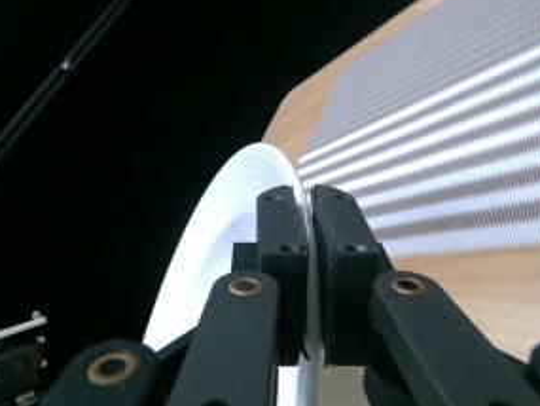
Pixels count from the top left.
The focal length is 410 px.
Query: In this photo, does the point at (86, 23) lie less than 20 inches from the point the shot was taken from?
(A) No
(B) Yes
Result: A
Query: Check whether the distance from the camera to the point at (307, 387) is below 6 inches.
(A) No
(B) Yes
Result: B
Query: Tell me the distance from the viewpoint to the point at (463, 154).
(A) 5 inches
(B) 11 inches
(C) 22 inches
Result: B
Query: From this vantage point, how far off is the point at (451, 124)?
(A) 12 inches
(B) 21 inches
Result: A
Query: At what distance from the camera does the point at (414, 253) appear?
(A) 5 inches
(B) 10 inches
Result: B
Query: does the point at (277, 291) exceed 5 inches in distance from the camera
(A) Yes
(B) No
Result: B
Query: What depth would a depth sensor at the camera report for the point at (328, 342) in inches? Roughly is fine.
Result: 3 inches
